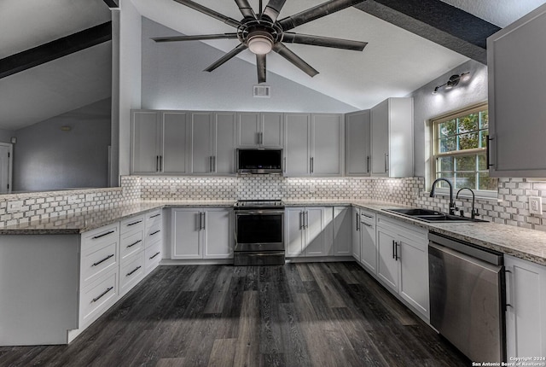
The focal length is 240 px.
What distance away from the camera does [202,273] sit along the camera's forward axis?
3.28 meters

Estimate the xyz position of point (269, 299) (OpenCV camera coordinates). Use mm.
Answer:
(-40, 1213, 2568)

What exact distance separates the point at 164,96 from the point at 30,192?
2553 millimetres

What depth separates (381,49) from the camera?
2.74 metres

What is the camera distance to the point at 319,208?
3672 millimetres

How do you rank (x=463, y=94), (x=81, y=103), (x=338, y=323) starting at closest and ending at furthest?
1. (x=338, y=323)
2. (x=463, y=94)
3. (x=81, y=103)

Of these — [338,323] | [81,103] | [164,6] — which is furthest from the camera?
[164,6]

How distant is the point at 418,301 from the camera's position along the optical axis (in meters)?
2.18

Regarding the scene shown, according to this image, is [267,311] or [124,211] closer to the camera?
[267,311]

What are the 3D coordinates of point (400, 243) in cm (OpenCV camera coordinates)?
(129, 61, 247)

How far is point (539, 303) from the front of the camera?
4.08 feet

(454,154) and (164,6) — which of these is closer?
(454,154)

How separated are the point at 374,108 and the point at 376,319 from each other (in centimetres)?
282

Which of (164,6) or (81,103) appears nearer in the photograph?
(81,103)

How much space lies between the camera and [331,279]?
10.1 ft

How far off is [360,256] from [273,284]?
1317 millimetres

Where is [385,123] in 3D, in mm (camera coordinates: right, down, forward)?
(1554, -833, 3391)

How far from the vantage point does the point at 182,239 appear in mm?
3541

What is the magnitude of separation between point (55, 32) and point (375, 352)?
4.34 metres

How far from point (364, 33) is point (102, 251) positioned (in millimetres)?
3364

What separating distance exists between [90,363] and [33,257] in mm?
905

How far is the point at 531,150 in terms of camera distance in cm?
150

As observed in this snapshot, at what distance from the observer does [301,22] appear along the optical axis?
1.76 m
